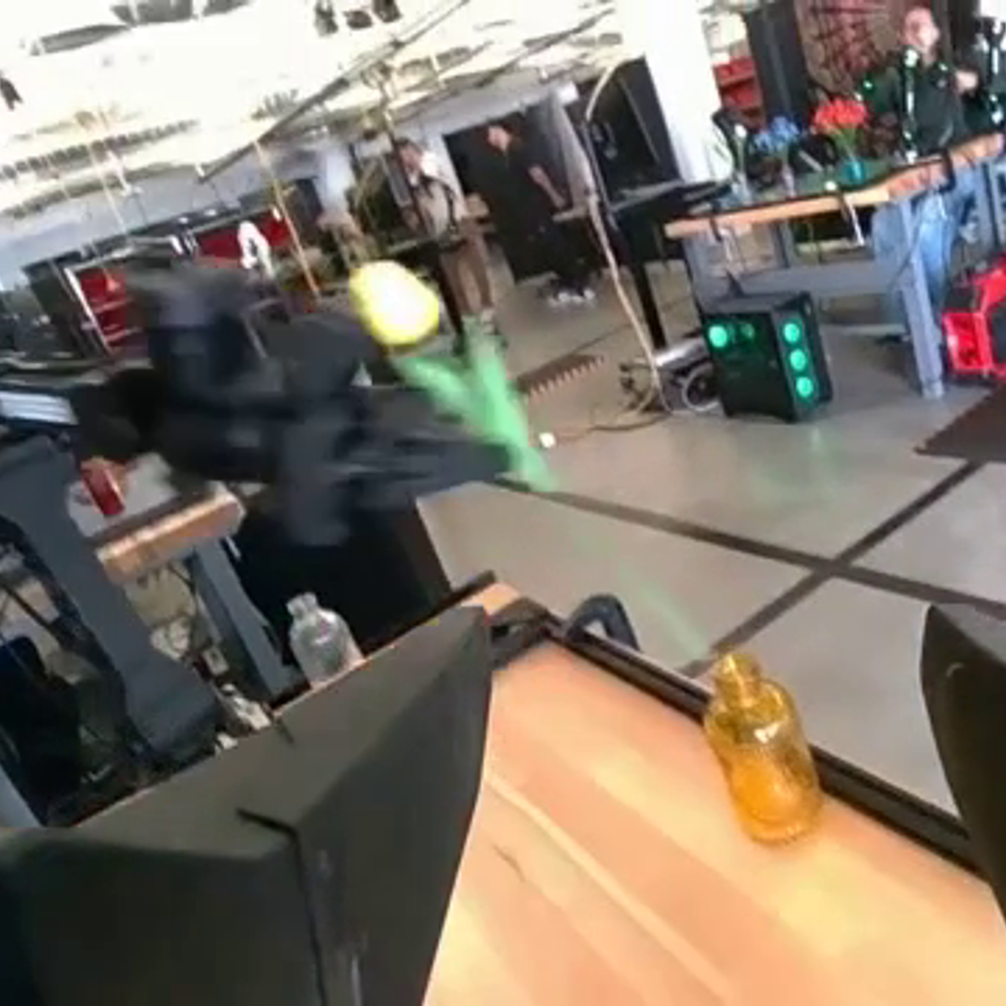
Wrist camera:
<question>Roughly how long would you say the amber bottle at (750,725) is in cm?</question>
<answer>13.1 cm</answer>
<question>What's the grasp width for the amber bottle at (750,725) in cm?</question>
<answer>5.9 cm</answer>
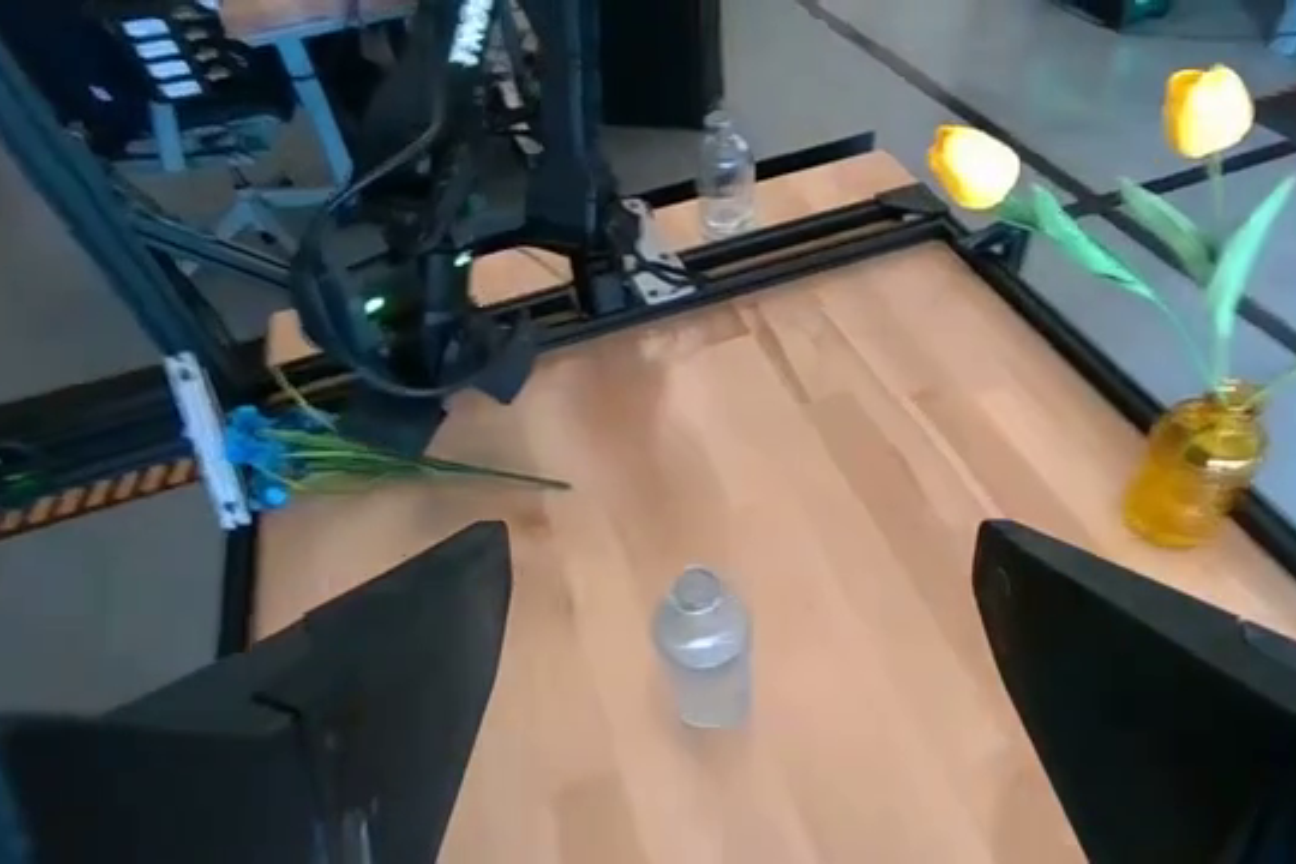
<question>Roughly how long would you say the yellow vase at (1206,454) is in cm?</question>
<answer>12.8 cm</answer>
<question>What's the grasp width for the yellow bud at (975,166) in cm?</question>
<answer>4.6 cm</answer>
